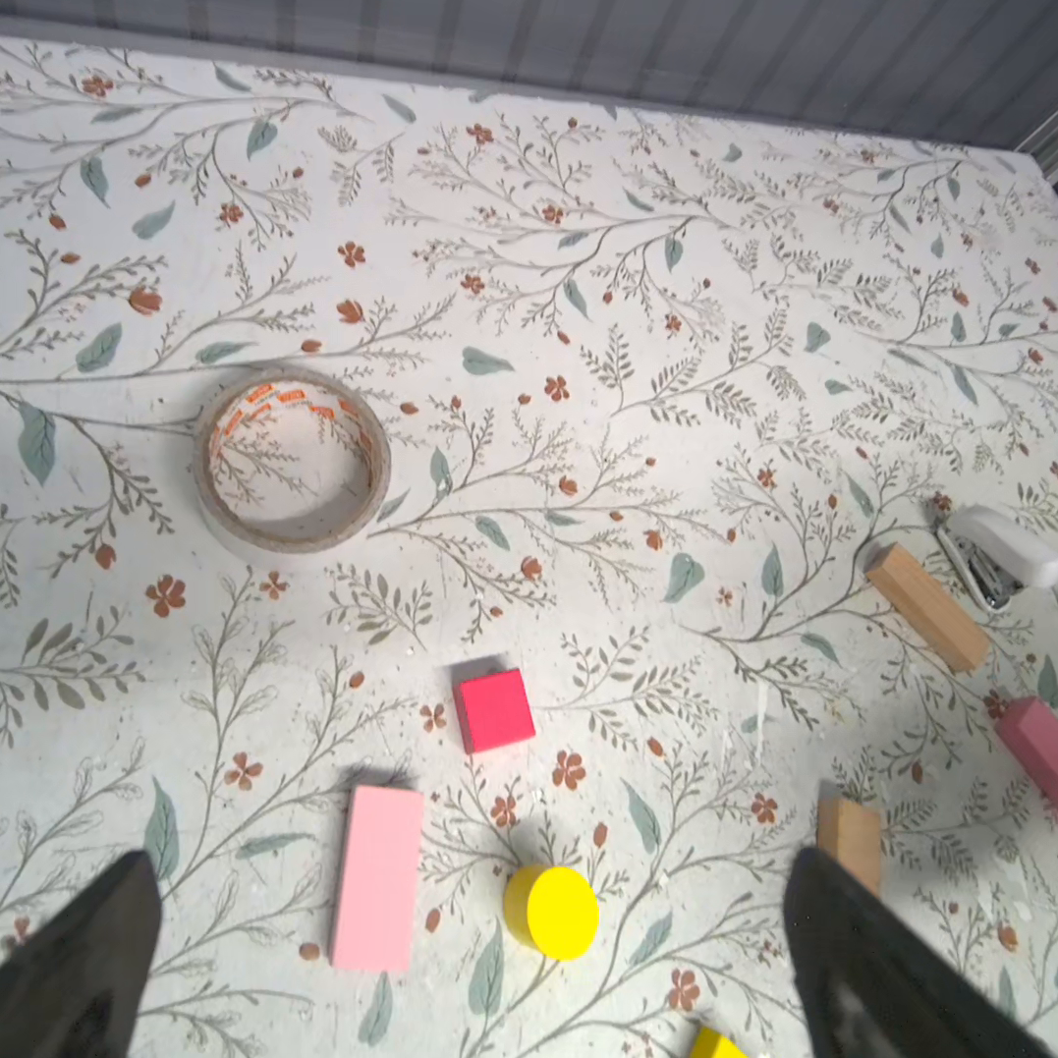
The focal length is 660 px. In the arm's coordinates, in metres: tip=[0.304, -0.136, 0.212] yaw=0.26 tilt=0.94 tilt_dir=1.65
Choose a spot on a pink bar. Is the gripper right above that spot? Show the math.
Pink bar: at (378, 875)
Spot straight below the gripper: (346, 870)
Gap right in the picture ≈ 0.013 m
Gap up in the picture ≈ -0.001 m
Picture right, in the arm's axes = (cos(yaw), sin(yaw)) = (cos(0.26), sin(0.26)) = (0.966, 0.257)
Picture up, in the arm's axes = (-sin(yaw), cos(yaw)) = (-0.257, 0.966)
Move = gap right × picture right + gap up × picture up = 0.013 × (0.966, 0.257) + (-0.001) × (-0.257, 0.966) = (0.013, 0.002) m
New position = tip + move = (0.304, -0.136) + (0.013, 0.002) = (0.317, -0.134) m
Distance to move = √(0.013² + 0.002²) = 0.013 m
Lined up (within 0.02 m)? 0.013 < 0.02, so yes
